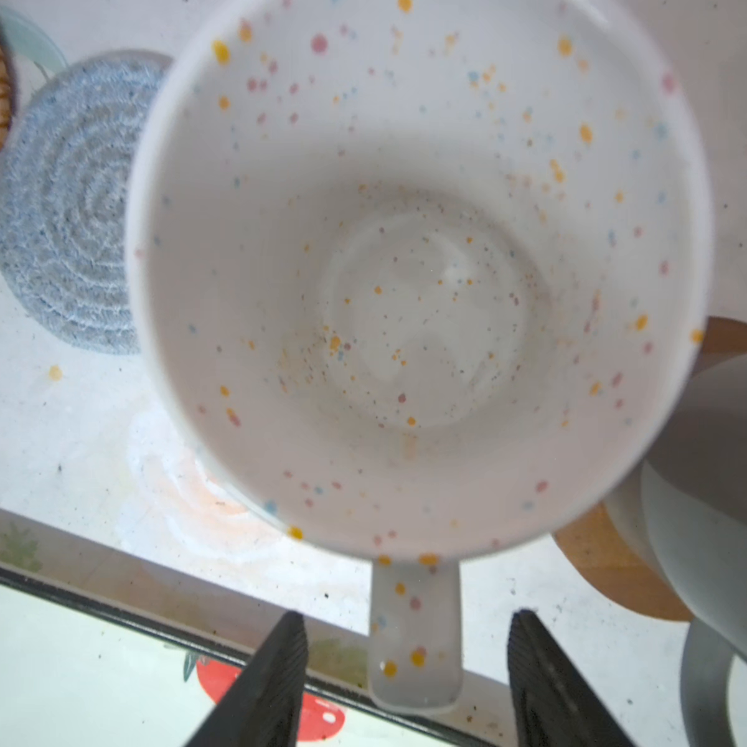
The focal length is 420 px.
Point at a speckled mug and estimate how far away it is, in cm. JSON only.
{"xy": [371, 286], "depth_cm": 14.7}
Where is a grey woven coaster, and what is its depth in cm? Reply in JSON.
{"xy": [72, 141], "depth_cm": 16.6}
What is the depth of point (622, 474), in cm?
6.5
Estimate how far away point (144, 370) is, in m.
0.177
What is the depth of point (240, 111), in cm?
7.0
